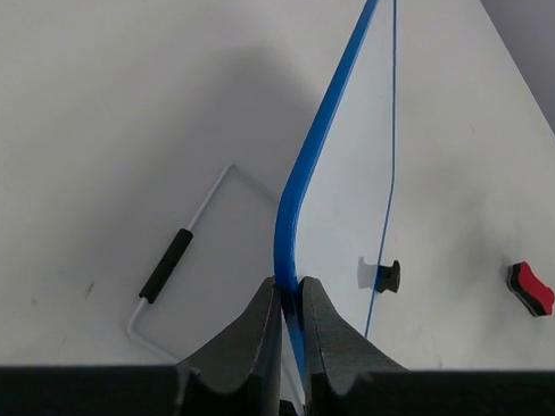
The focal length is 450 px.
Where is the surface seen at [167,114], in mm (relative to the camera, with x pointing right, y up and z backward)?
(-81, 69, -338)

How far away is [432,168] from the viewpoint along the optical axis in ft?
1.705

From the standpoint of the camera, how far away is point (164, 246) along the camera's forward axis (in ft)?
0.973

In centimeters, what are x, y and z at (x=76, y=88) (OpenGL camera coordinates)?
(-13.3, 7.9, -30.5)

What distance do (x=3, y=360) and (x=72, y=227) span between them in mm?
80

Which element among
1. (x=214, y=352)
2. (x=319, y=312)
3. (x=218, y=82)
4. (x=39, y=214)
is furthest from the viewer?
(x=218, y=82)

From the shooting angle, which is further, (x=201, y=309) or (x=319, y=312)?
(x=201, y=309)

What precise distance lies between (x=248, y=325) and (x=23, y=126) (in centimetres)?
24.2

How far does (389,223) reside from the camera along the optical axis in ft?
1.427

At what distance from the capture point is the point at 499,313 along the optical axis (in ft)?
1.580

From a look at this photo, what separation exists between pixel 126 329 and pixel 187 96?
0.601ft

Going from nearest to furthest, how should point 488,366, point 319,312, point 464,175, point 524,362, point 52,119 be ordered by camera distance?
point 319,312
point 52,119
point 488,366
point 524,362
point 464,175

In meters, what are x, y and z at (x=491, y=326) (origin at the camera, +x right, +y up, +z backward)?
(0.232, -0.128, -0.463)

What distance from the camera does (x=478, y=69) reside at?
707mm

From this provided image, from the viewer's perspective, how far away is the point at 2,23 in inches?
11.63

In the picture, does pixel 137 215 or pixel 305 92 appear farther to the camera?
pixel 305 92

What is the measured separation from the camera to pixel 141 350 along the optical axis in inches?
10.38

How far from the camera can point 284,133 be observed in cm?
40.0

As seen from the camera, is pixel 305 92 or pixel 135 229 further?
pixel 305 92

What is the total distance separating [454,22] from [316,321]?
29.64 inches

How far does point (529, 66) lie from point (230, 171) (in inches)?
30.71

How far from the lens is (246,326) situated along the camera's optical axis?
9.9 cm

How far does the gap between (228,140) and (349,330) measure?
0.282m
